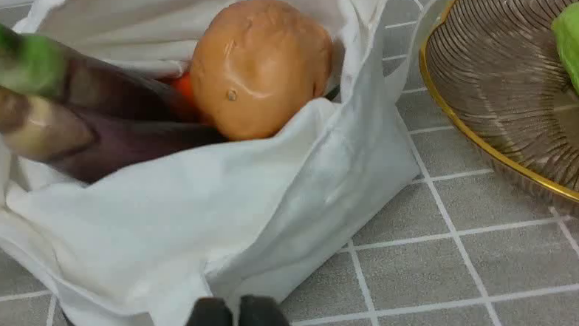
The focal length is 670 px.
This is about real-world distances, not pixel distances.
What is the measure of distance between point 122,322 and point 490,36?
28.1 cm

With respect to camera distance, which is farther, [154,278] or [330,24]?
[330,24]

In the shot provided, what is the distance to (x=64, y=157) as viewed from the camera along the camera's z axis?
247 mm

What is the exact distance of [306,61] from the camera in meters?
0.296

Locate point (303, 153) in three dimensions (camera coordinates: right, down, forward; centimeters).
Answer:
(0.5, -0.4, 27.3)

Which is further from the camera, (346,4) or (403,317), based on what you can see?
(346,4)

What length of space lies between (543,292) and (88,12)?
0.811 ft

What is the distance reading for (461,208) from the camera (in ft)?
1.084

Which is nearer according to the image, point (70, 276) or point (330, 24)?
point (70, 276)

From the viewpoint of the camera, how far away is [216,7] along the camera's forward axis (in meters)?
0.374

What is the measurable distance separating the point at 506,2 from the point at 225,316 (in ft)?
1.199

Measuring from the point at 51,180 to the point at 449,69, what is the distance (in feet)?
0.755

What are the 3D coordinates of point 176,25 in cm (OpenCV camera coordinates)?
(-6.4, -7.7, 37.2)

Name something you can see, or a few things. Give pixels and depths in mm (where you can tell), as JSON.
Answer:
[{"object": "potato", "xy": [258, 64], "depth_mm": 287}, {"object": "bag", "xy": [202, 223], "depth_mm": 257}, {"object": "orange pepper", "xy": [186, 88]}]

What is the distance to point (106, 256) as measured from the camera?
25.8 cm

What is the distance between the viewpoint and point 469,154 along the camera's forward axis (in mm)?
359

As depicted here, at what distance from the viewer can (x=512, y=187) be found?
0.338 m

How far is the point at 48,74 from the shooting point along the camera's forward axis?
0.252 meters
